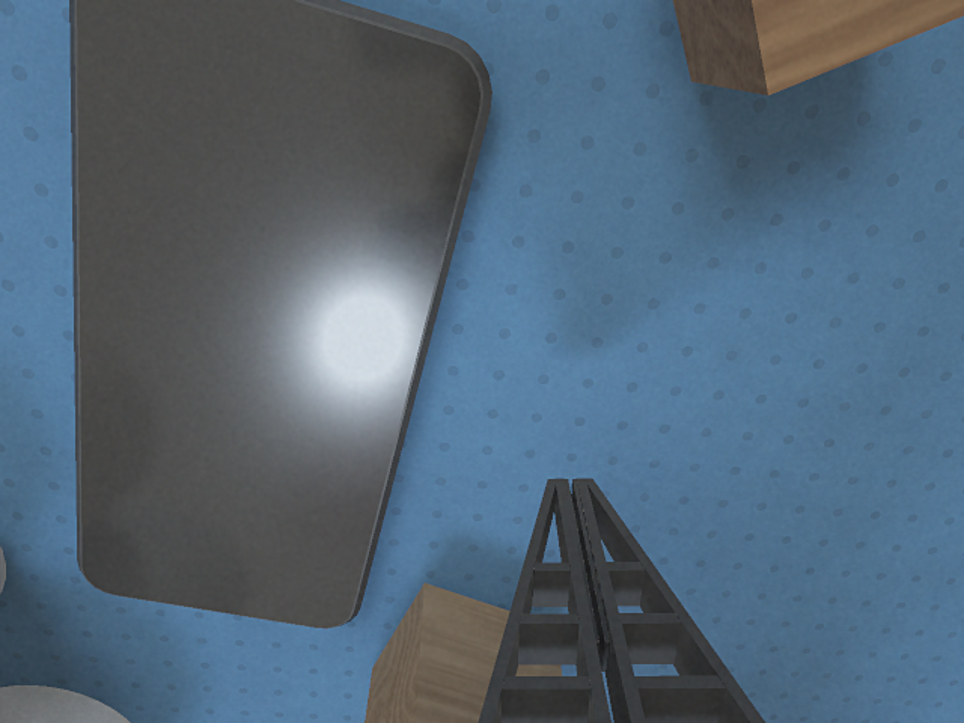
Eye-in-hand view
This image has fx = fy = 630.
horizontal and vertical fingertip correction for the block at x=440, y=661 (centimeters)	2.5 to the left; 5.6 down
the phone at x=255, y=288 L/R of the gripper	left
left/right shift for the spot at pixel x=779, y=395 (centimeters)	5.2 to the right
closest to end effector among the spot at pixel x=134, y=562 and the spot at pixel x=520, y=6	spot at pixel x=520, y=6
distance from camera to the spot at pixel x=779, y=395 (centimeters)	14.3
